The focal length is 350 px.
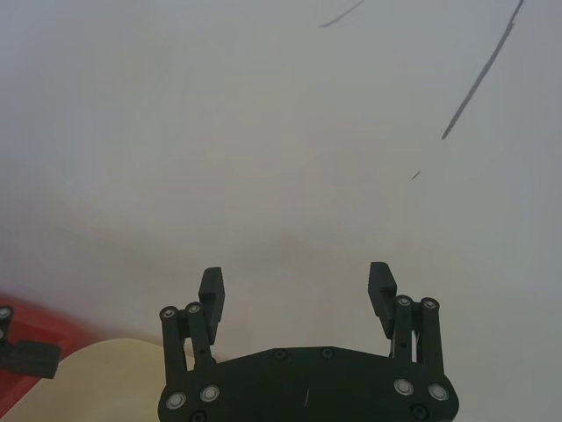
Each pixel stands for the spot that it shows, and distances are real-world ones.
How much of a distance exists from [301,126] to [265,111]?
0.023m

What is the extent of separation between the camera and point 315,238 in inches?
9.09

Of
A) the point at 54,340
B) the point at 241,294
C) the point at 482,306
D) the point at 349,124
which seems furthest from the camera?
the point at 54,340

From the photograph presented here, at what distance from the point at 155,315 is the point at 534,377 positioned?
11.41 inches

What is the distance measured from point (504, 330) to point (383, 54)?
7.33 inches

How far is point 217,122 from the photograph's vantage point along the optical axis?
214mm

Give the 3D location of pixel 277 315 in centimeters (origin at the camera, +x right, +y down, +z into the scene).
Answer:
(-0.4, 8.2, 27.0)

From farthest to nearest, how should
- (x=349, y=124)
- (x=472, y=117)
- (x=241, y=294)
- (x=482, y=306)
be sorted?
1. (x=241, y=294)
2. (x=482, y=306)
3. (x=349, y=124)
4. (x=472, y=117)

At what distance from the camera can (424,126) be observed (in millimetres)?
181

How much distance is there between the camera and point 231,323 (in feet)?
0.939

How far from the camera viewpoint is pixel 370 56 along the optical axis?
0.175 m

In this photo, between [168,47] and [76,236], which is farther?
[76,236]

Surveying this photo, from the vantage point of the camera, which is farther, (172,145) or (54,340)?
(54,340)

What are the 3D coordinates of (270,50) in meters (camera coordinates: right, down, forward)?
(-0.007, -0.087, 0.188)

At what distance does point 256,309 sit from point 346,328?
2.77 inches

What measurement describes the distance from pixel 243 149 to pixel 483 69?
13.5 cm

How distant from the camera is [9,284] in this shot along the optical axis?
13.40 inches

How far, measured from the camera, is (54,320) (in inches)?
12.43

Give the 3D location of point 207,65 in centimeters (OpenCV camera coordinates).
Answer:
(-4.3, -8.4, 20.0)

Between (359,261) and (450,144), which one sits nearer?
(450,144)

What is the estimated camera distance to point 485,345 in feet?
0.751

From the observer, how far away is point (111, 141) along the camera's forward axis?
0.780 feet

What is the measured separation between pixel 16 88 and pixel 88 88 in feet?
0.193
